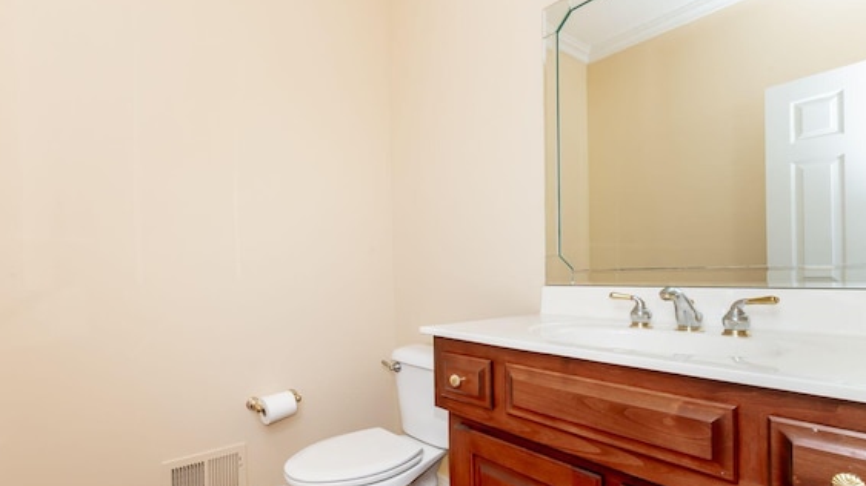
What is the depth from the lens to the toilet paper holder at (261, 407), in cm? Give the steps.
Opposite edges: (245, 402), (302, 400)
True size across the view ≈ 22.1 cm
Size in the image = √((302 - 245)² + (402 - 400)²) = 57 px
Focal length ≈ 450 px
Distance from the camera = focal length · true size / size in the image = 450 · 22.1 / 57 = 174.5 cm
